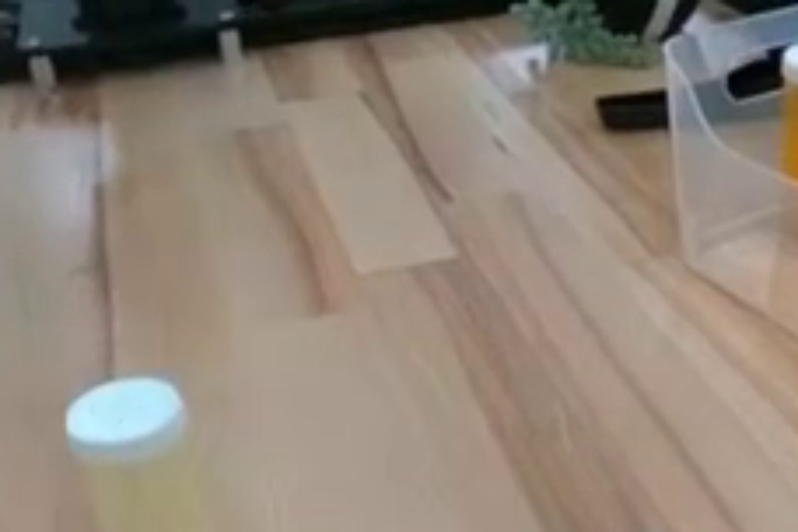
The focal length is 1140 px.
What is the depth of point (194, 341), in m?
0.416
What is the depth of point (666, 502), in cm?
33.1
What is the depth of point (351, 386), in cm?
38.8
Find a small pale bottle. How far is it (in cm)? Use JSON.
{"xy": [120, 421], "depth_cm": 26.7}
